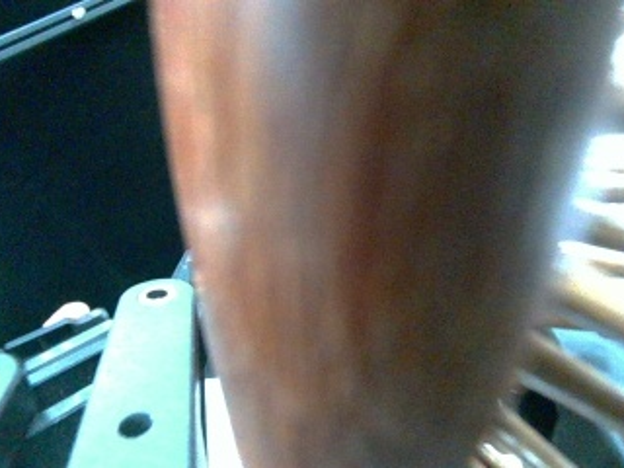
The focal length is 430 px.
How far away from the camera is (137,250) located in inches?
48.14

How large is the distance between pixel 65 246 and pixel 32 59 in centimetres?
46.3

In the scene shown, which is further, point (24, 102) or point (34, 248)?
point (34, 248)

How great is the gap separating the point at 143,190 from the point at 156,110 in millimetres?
222

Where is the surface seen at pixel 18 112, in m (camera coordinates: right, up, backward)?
(-0.677, 0.281, -0.959)

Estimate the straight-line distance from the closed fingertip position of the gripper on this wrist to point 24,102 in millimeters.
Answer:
1121

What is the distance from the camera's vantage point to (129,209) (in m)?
1.171

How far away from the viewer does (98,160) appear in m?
1.085

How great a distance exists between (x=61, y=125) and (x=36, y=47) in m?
0.176

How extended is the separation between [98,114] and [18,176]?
0.793ft

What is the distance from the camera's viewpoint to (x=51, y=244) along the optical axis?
3.589 feet

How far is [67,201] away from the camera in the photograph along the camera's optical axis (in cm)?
108.1

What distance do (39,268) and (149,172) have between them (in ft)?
1.235

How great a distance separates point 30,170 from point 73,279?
313mm

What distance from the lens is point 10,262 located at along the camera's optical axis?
1.055 metres

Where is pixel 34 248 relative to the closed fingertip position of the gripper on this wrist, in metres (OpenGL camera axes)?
(-0.723, -0.031, -0.963)

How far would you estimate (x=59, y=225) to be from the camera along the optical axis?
1.091 metres

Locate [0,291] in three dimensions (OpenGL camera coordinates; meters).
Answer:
(-0.793, -0.147, -1.061)

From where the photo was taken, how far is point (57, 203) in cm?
107.0

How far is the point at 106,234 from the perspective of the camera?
1.162 metres

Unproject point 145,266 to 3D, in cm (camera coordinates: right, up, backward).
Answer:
(-49.6, -9.6, -125.2)
